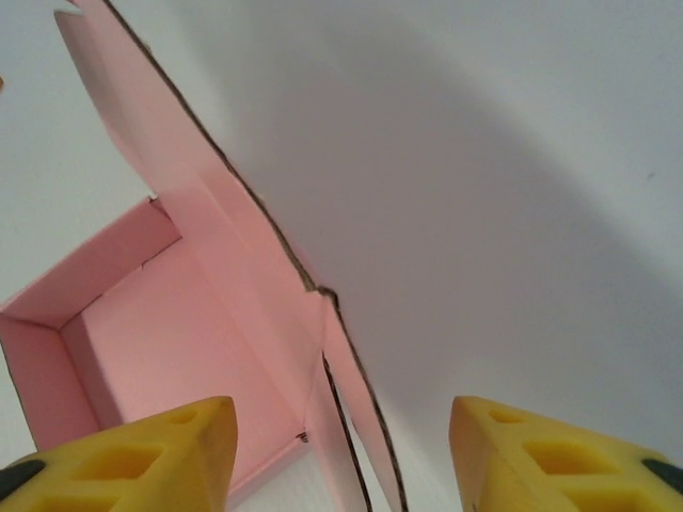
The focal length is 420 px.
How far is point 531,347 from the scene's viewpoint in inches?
7.98

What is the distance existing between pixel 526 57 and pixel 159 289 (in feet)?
0.886

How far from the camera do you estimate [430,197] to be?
24.0 centimetres

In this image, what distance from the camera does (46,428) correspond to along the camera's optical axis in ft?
0.656

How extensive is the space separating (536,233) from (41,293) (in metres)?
0.272

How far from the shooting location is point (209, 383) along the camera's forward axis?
22.3 centimetres

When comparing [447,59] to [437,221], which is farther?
[447,59]

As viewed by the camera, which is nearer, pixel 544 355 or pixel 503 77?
pixel 544 355

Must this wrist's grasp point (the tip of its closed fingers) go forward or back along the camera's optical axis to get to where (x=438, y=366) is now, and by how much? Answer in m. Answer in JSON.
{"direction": "forward", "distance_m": 0.114}

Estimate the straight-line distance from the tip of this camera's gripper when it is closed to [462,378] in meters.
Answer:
0.126

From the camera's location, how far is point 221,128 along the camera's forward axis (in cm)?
28.7

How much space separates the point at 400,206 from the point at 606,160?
116 millimetres

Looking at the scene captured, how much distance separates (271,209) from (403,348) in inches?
4.54

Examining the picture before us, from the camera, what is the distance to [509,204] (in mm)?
230

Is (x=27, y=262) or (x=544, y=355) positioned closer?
(x=544, y=355)

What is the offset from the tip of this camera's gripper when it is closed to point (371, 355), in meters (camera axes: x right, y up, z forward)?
(0.014, -0.016, 0.121)

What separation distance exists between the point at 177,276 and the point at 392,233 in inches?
5.14

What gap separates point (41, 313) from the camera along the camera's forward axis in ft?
0.772

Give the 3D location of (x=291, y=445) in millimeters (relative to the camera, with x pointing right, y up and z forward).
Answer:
(-24, -90, 196)

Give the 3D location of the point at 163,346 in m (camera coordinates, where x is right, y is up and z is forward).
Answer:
(-0.102, -0.052, 0.235)

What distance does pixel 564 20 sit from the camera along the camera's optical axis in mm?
267

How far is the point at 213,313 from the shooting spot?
238 millimetres

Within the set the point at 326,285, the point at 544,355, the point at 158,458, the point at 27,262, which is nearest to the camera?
the point at 158,458

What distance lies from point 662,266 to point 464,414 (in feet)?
0.596

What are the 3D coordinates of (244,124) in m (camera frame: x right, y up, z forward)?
(-0.068, 0.090, 0.285)

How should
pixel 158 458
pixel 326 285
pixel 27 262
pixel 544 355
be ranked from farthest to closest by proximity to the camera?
1. pixel 27 262
2. pixel 326 285
3. pixel 544 355
4. pixel 158 458

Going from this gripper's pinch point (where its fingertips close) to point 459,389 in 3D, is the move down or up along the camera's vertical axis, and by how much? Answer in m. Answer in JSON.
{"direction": "down", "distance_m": 0.030}
